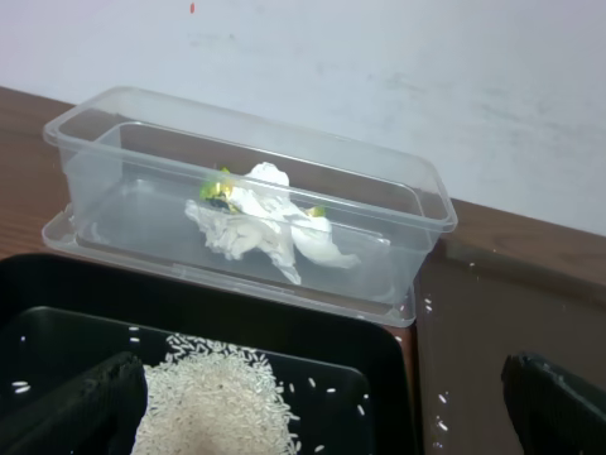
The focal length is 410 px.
Prompt: What's the spatial distance between the spot at pixel (267, 226) and the spot at pixel (484, 39)? Give it in centimetres. Number only.
Response: 40

Prompt: Any idea how far the spot at pixel (374, 118) is from the spot at pixel (491, 235)? Give it in centimetres. Number only.
Response: 23

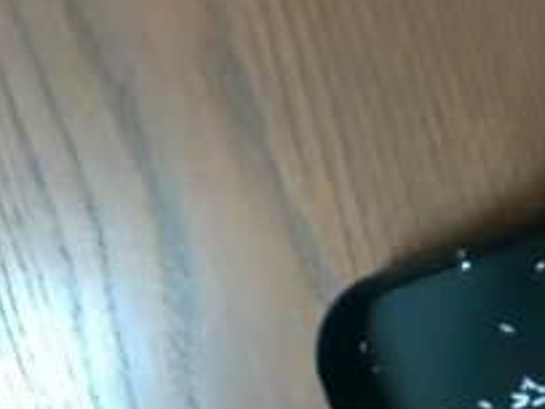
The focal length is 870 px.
Prompt: What's the spatial distance between the spot at pixel (460, 220) and the spot at pixel (305, 319)? Give it in centimetres. Number only.
Response: 7

Prompt: Any idea how far the spot at pixel (415, 54) is from the spot at pixel (348, 81)? Give it in centimetres. Number only.
Response: 3

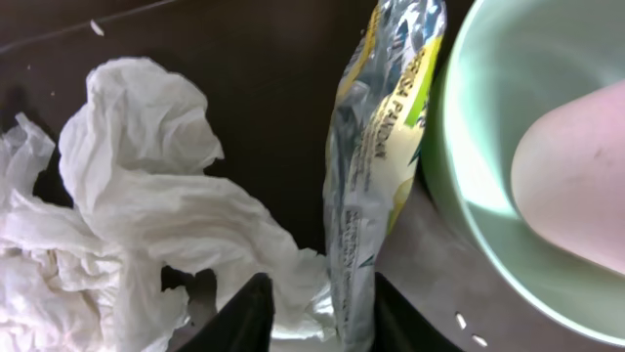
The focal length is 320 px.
Prompt: What's the spatial distance between the spot at pixel (157, 132) and the spot at pixel (8, 286)? Give it in centimetres. Number only.
Response: 6

Prompt: Any idea how far the spot at pixel (562, 62) is from the spot at pixel (148, 220)? Give it in centimetres. Number only.
Response: 17

